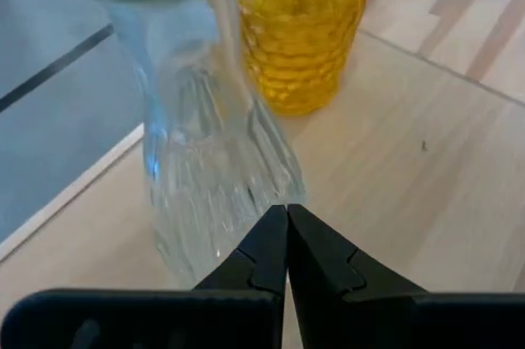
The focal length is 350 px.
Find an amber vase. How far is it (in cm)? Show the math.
Position in the image: (304, 37)
Edges: (242, 39), (353, 39)
Size in the image = 353 - 242 = 111 px
Physical size: about 5.5 cm
Depth = focal length * physical size / size in the image = 350 * 5.5 / 111 = 17.3 cm
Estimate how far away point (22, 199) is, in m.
1.224
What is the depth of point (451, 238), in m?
0.168
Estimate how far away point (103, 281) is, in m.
0.165
